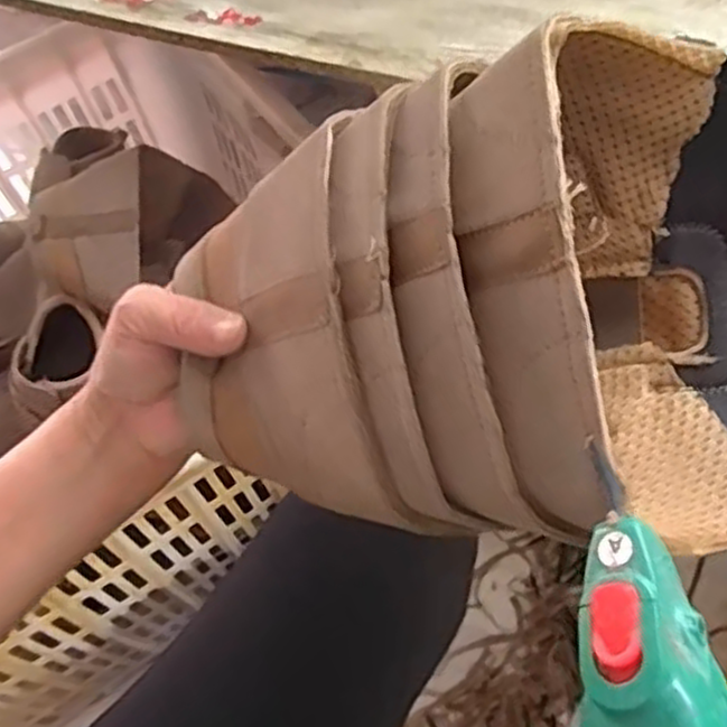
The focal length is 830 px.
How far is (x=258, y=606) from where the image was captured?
0.482 m

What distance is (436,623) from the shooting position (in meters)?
0.527

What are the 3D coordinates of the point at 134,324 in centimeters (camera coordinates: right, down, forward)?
(-9.2, -1.7, 34.8)

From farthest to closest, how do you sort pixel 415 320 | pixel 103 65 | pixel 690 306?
pixel 103 65
pixel 690 306
pixel 415 320

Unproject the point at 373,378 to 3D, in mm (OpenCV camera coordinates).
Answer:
(5, 4, 286)

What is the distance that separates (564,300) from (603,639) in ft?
0.311

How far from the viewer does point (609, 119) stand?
0.302m

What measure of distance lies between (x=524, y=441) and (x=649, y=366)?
0.311 ft

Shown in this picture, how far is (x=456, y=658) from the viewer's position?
0.923 meters

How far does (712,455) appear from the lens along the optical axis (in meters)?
0.298

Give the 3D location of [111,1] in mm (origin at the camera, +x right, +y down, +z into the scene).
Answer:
(-228, -335, 763)

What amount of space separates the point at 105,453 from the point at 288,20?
0.483 m

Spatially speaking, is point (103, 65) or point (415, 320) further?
point (103, 65)

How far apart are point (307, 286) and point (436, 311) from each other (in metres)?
0.055

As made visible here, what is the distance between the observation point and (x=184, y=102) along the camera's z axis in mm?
1098

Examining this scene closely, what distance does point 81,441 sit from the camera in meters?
0.382

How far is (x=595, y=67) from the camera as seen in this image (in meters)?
0.288

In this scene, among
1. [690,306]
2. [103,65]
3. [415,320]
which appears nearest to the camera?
[415,320]

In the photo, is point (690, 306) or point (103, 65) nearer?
point (690, 306)

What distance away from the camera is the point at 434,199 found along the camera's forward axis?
0.270 m

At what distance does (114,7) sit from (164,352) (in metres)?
0.529

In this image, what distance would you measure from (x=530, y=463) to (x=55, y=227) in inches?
27.66
